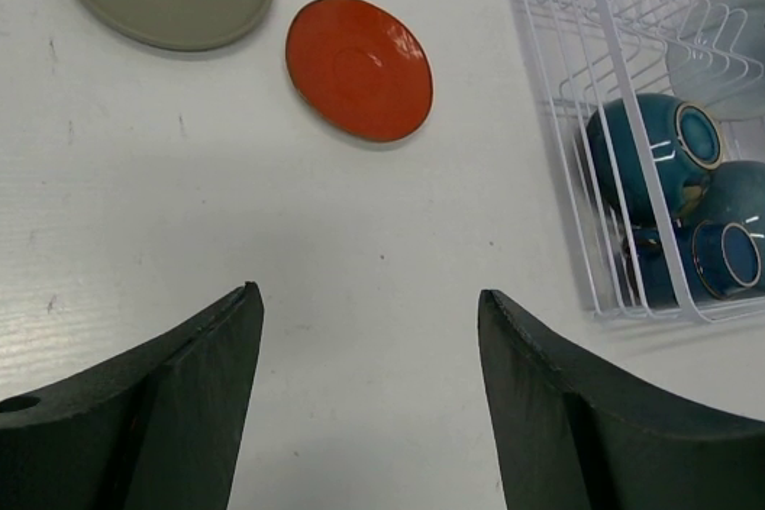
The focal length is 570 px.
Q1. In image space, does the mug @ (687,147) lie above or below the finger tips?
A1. Above

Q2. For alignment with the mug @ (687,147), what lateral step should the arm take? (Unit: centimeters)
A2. Right by 24.1 cm

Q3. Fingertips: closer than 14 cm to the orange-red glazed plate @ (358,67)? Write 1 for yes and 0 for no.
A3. 0

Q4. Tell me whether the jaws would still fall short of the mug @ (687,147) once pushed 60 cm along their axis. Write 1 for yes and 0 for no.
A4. 0

